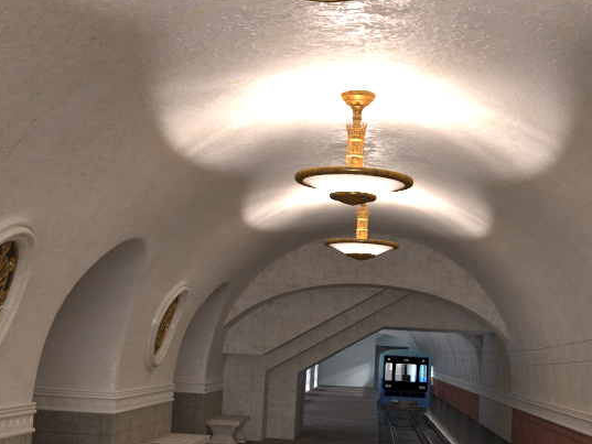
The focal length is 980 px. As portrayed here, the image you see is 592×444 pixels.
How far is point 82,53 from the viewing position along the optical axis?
5.87m

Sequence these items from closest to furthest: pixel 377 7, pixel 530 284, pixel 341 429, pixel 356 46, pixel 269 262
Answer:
1. pixel 377 7
2. pixel 356 46
3. pixel 530 284
4. pixel 269 262
5. pixel 341 429

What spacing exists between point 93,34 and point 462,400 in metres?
24.1

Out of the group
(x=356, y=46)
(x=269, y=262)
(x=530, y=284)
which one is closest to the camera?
(x=356, y=46)

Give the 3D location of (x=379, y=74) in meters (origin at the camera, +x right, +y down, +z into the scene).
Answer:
(0.66, -1.16, 7.76)

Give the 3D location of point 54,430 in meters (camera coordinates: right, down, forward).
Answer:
(-2.77, 2.40, 11.23)

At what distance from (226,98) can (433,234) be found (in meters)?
8.47

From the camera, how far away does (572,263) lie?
1034cm

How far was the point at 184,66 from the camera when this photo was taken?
6.87 m

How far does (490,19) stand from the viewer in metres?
6.06

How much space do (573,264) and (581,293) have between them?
518mm

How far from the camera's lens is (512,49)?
21.0 ft

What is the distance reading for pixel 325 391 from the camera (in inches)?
1788

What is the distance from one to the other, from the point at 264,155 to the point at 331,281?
783 cm

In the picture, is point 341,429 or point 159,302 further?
point 341,429

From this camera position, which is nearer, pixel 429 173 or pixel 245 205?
pixel 429 173

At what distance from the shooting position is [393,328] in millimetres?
21544

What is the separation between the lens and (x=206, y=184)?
10.2m

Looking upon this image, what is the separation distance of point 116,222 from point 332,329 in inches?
424

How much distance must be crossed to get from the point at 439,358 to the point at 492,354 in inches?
651

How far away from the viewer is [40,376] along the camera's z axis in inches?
446

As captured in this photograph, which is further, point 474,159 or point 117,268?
point 117,268

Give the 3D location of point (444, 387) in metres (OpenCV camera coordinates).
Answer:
(5.44, 6.05, 35.36)
